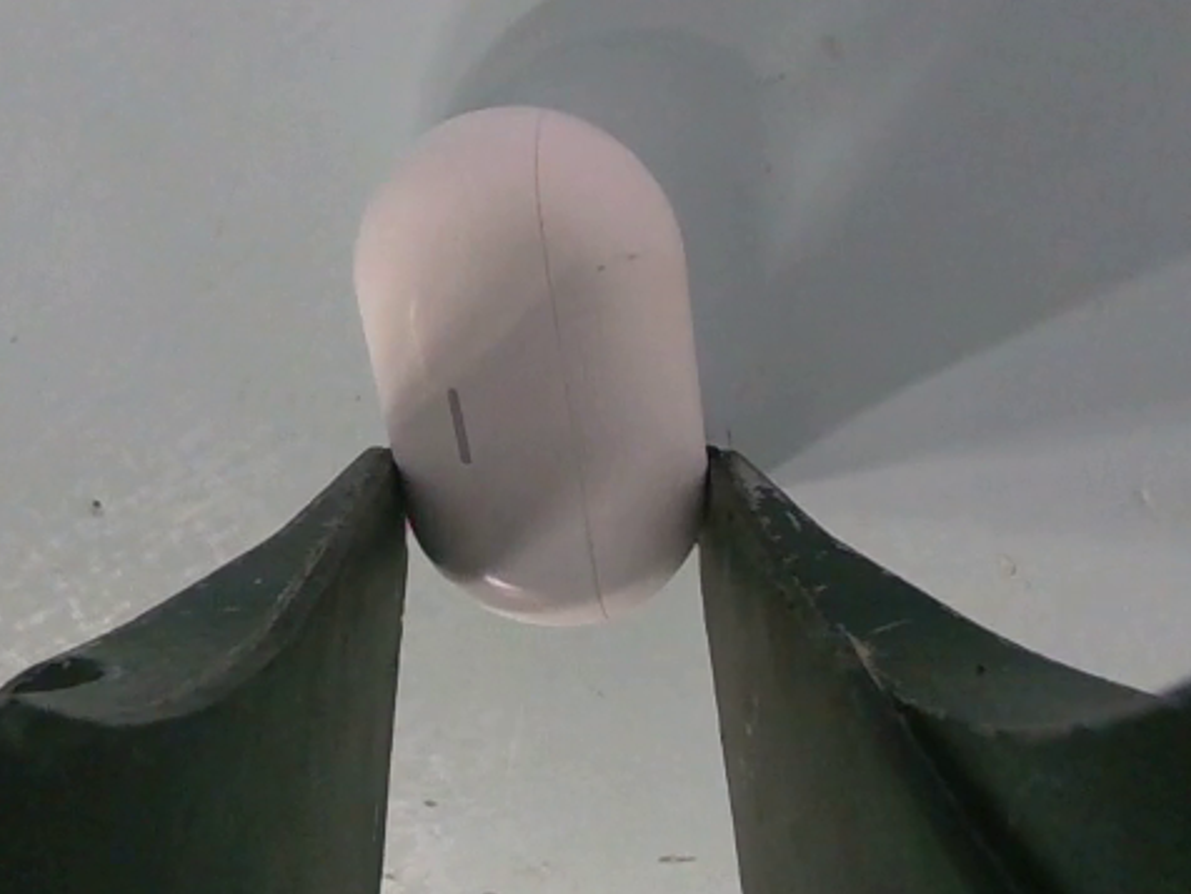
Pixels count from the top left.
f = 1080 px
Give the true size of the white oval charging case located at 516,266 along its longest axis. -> 64 millimeters
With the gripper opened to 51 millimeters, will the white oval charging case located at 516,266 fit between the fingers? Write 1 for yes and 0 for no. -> 1
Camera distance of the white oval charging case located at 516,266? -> 119 millimeters
